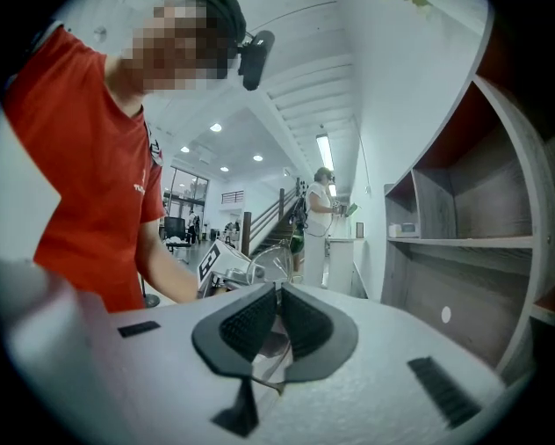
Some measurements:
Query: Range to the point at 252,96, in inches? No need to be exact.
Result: Somewhere near 50 inches.
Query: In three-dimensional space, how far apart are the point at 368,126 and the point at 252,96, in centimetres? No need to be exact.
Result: That's roughly 142 centimetres.
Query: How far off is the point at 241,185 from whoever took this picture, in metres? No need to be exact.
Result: Maybe 3.84 metres.
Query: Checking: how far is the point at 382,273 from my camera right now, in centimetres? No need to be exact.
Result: Close to 93 centimetres.
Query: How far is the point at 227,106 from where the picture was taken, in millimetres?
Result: I'd say 1410 millimetres.
